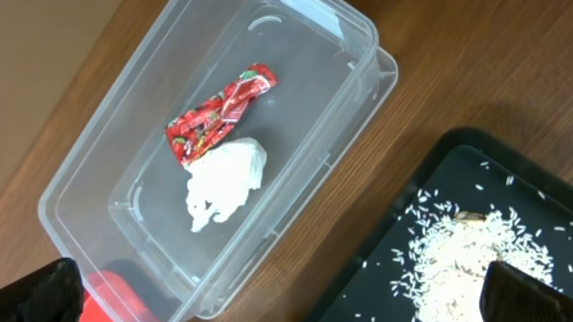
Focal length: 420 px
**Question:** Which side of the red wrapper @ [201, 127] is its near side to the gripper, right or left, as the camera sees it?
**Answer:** right

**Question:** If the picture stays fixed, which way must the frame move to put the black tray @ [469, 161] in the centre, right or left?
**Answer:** right

